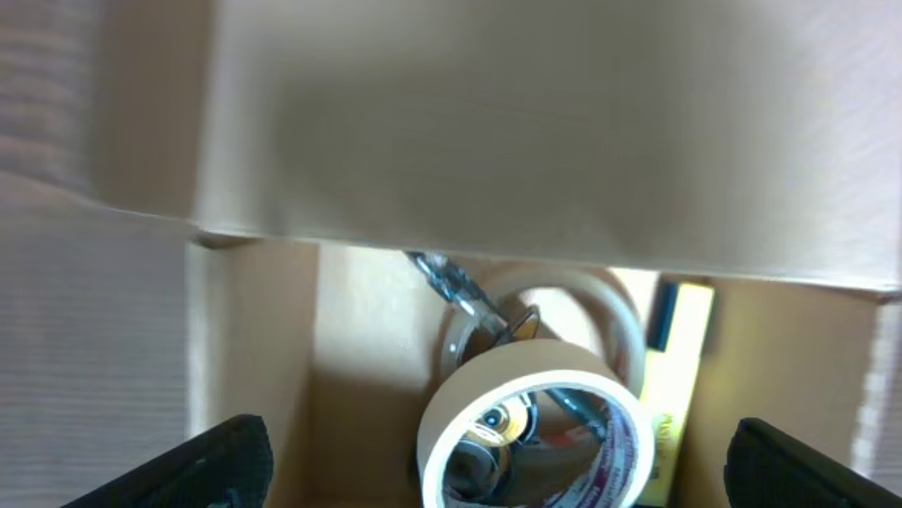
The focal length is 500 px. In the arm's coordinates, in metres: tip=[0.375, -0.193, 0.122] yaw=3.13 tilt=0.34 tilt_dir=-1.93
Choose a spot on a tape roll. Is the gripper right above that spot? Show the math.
Tape roll: at (523, 367)
Going straight down, the gripper lands at: (459, 310)
Offset right in the image ≈ 0.020 m
Offset up in the image ≈ -0.012 m
Image right, in the arm's axes = (cos(yaw), sin(yaw)) = (cos(3.13), sin(3.13)) = (-1.000, 0.012)
Image up, in the arm's axes = (-sin(yaw), cos(yaw)) = (-0.012, -1.000)
Move = offset right × image right + offset up × image up = 0.020 × (-1.000, 0.012) + (-0.012) × (-0.012, -1.000) = (-0.020, 0.012) m
Target = tip + move = (0.375, -0.193) + (-0.020, 0.012) = (0.355, -0.181) m
Length of the move = √((-0.020)² + 0.012²) = 0.023 m
Lined up (within 0.02 m)? 0.023 ≥ 0.02, so no
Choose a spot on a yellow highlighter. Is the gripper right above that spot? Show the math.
Yellow highlighter: at (677, 336)
Going straight down, the gripper lands at: (459, 310)
Offset right in the image ≈ 0.098 m
Offset up in the image ≈ -0.014 m
Image right, in the arm's axes = (cos(yaw), sin(yaw)) = (cos(3.13), sin(3.13)) = (-1.000, 0.012)
Image up, in the arm's axes = (-sin(yaw), cos(yaw)) = (-0.012, -1.000)
Move = offset right × image right + offset up × image up = 0.098 × (-1.000, 0.012) + (-0.014) × (-0.012, -1.000) = (-0.098, 0.015) m
Target = tip + move = (0.375, -0.193) + (-0.098, 0.015) = (0.277, -0.178) m
Length of the move = √((-0.098)² + 0.015²) = 0.099 m
Lined up (within 0.02 m)? 0.099 ≥ 0.02, so no
